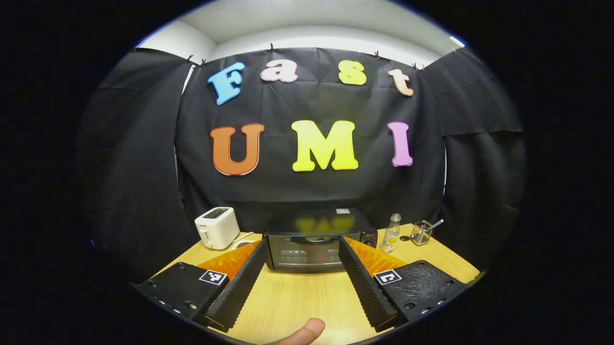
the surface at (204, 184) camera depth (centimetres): 70
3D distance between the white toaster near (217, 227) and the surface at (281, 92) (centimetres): 81
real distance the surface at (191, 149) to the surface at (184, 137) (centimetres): 9
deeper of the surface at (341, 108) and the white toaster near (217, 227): surface at (341, 108)
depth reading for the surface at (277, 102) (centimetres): 73
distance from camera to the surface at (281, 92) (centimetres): 73
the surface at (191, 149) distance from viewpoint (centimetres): 66
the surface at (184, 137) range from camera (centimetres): 64
